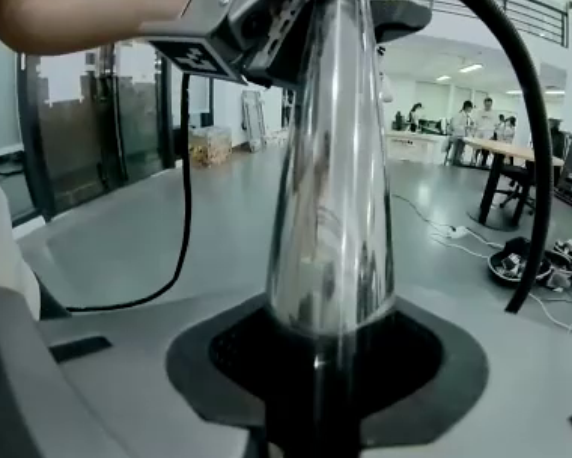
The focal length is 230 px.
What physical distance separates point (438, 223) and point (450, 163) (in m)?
2.828

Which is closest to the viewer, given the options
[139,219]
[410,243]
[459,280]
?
[459,280]

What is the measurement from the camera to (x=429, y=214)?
6.356 ft

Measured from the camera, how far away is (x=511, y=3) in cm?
147.7

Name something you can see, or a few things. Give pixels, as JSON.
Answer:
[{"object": "shiny chrome metal wand", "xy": [328, 170]}]

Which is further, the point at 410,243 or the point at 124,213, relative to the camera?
the point at 124,213

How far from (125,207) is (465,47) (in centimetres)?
553.5

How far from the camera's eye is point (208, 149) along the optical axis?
9.738 ft

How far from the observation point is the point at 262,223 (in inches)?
74.17

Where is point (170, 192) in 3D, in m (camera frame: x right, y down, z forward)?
(-1.251, -0.350, 2.402)

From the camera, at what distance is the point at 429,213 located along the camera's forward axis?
196.9cm

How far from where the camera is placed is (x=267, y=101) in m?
4.405

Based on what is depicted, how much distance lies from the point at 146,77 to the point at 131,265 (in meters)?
2.177

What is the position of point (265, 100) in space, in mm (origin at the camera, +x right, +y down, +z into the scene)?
(-511, -2652, 4311)

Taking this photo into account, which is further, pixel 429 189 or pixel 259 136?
pixel 259 136

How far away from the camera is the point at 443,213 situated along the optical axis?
1.947 meters

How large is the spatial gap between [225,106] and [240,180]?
4.883 feet

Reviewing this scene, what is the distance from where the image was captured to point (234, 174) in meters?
2.927
